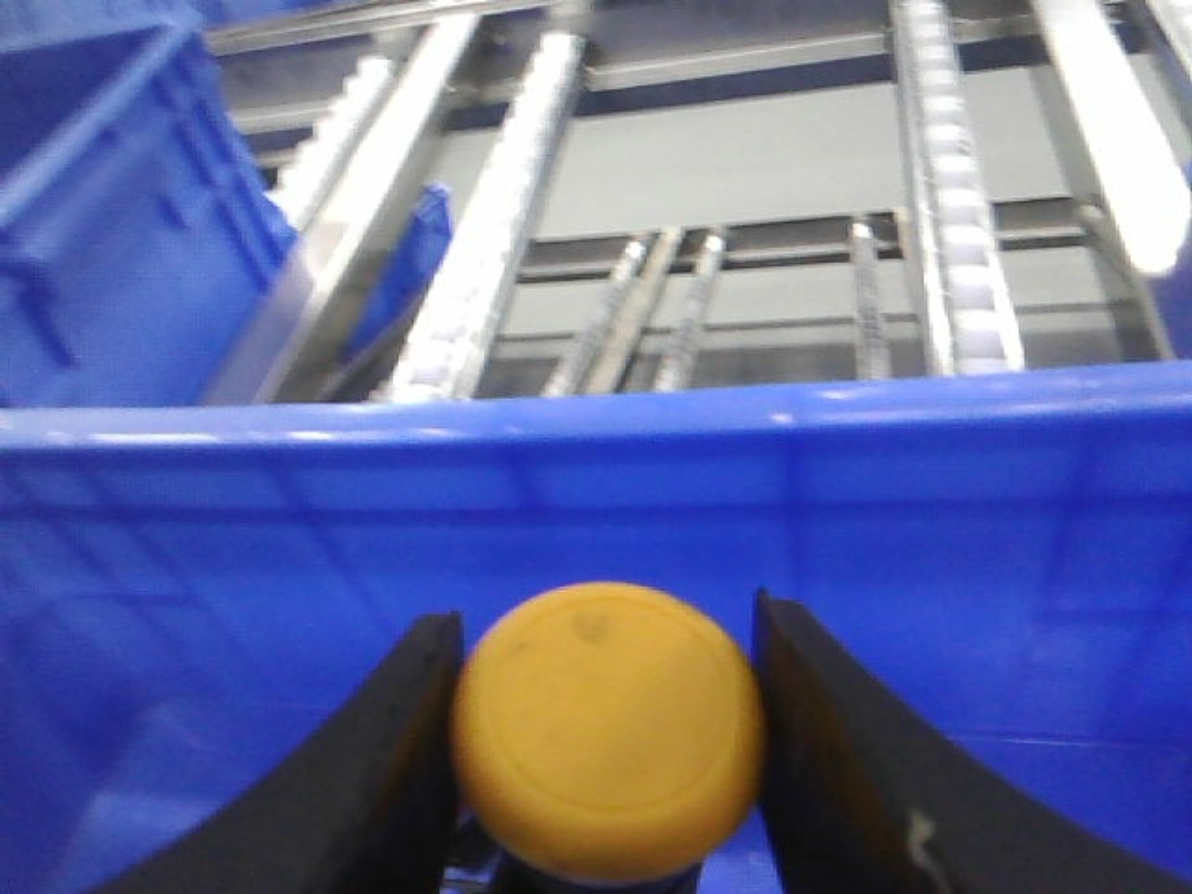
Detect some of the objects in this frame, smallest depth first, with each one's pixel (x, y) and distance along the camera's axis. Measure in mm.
- blue plastic bin: [187, 595]; 316 mm
- blue plastic bin: [140, 233]; 474 mm

